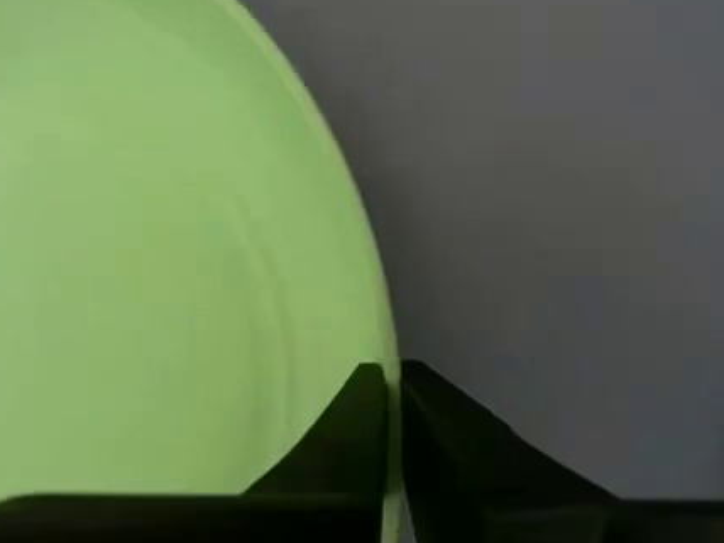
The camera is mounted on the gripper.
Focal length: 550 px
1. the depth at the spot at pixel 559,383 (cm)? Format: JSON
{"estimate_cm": 12.5}
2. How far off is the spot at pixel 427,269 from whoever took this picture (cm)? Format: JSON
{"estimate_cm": 13.2}
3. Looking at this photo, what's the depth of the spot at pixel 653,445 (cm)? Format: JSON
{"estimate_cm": 12.0}
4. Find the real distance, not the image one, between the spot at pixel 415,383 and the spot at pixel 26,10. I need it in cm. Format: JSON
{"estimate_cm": 13.1}
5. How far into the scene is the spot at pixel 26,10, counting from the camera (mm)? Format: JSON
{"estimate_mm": 133}
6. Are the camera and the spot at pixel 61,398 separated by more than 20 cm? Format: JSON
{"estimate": false}
